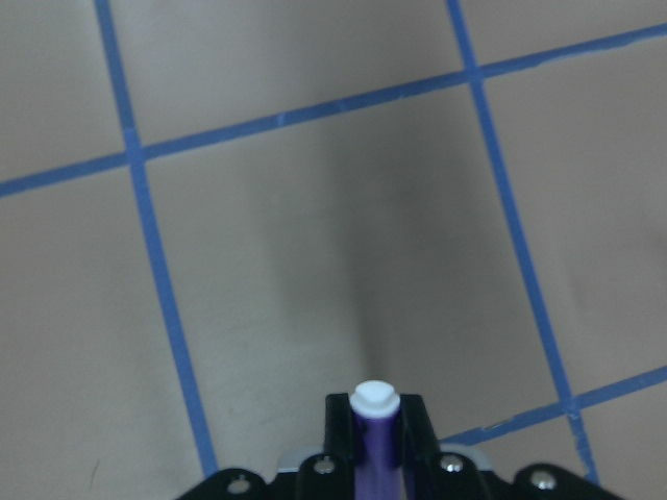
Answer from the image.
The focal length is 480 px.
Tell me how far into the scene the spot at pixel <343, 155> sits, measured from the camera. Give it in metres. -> 0.336 metres.
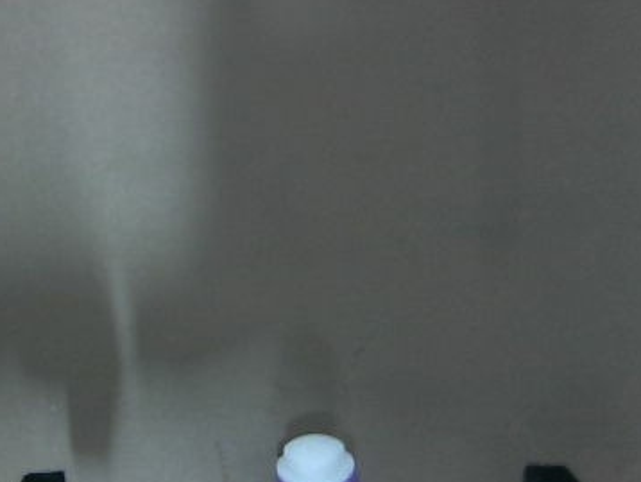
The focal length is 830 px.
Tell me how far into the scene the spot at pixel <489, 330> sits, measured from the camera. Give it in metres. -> 0.173 metres.
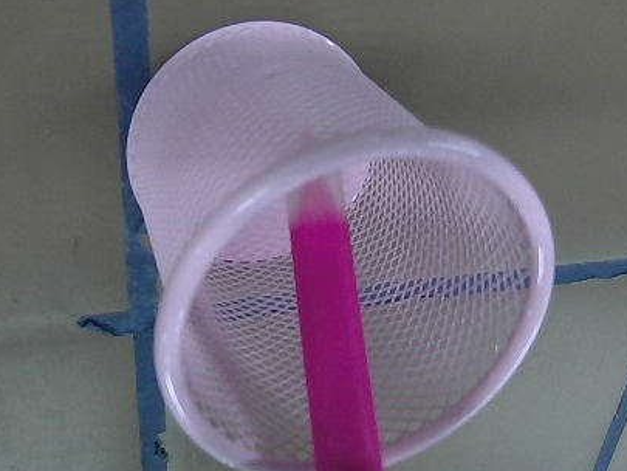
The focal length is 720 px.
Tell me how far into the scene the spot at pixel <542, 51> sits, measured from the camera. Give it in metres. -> 0.249 metres.
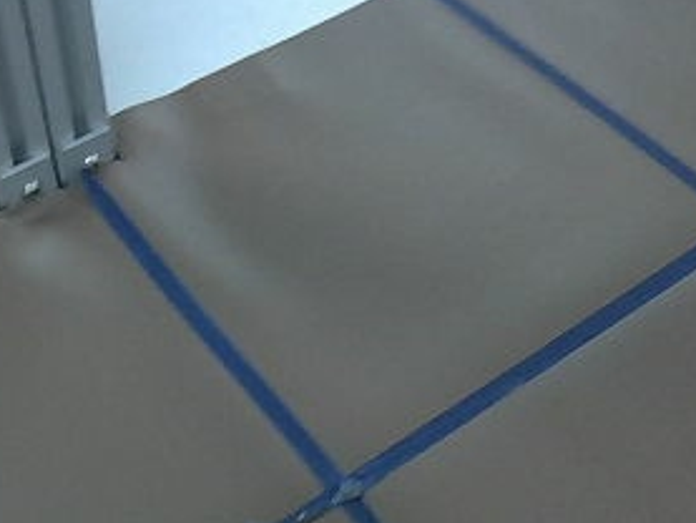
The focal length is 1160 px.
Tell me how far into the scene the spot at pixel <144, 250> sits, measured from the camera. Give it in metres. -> 0.541 metres.
